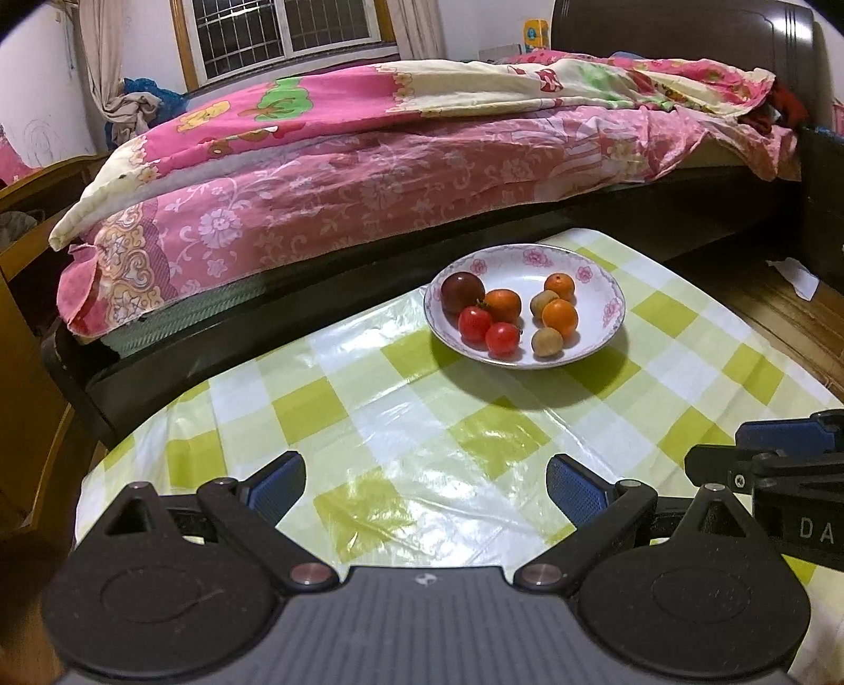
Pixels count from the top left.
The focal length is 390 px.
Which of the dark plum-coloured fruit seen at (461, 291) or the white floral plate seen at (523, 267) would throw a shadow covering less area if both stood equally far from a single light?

the dark plum-coloured fruit

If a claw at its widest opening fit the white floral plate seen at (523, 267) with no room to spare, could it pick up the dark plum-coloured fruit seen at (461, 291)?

yes

